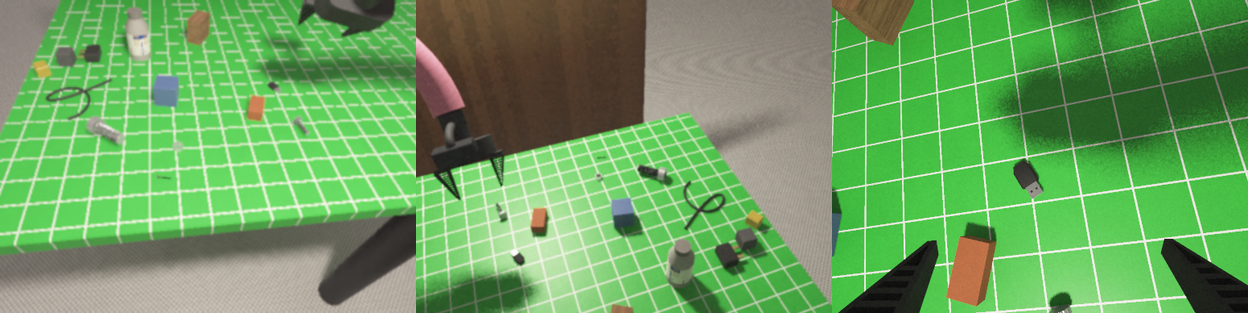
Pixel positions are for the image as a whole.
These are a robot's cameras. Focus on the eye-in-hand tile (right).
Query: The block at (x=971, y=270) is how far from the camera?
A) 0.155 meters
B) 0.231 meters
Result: B
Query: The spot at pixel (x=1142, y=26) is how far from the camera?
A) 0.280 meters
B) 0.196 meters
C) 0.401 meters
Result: A
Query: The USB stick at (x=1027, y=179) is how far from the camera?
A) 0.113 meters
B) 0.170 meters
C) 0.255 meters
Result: C
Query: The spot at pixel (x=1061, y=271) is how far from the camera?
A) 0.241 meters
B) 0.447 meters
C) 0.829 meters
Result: A
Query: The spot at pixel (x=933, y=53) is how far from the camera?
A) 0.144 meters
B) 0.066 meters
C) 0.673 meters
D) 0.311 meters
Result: D
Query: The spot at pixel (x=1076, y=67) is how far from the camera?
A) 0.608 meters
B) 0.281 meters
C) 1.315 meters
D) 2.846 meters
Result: B
